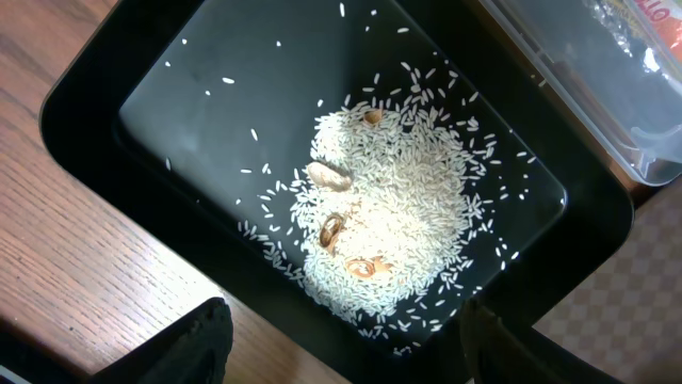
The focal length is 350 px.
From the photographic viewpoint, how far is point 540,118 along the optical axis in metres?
0.19

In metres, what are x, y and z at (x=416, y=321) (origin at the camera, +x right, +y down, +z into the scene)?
(0.051, 0.090, 0.242)

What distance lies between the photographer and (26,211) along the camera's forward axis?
21.0 cm

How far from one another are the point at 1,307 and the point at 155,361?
0.827 feet

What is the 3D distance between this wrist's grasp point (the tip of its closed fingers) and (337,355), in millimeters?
134

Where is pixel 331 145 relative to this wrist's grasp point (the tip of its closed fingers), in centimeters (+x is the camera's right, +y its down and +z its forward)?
(-0.6, -6.2, 11.1)

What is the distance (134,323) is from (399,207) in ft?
0.64

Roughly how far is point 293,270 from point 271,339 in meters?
0.06

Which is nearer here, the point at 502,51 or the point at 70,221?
the point at 502,51

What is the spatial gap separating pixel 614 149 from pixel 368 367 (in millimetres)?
209

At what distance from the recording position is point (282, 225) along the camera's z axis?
0.22 meters

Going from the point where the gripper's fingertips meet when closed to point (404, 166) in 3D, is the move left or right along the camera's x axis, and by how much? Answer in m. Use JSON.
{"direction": "right", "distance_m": 0.038}

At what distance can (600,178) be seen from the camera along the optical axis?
0.19m

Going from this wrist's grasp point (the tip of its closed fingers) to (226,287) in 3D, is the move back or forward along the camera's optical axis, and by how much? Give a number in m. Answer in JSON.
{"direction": "forward", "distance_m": 0.090}

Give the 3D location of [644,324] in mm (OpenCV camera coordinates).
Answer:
(223, 98, 254)

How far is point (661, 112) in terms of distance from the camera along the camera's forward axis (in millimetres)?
205

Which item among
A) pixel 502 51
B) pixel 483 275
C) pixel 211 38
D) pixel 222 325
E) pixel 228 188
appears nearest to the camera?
pixel 222 325

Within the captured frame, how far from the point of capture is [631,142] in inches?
8.40

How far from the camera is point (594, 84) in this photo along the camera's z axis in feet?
0.66

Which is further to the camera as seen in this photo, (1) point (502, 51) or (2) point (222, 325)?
(1) point (502, 51)

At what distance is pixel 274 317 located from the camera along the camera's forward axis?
0.20 metres

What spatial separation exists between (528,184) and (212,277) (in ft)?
0.65

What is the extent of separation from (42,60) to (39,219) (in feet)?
0.31

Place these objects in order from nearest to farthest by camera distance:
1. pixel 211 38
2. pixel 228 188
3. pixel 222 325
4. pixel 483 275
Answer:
pixel 222 325 → pixel 211 38 → pixel 228 188 → pixel 483 275

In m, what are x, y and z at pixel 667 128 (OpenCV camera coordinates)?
(0.198, -0.039, 0.210)

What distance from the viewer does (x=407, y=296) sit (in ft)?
0.78

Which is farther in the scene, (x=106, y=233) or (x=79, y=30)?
(x=106, y=233)
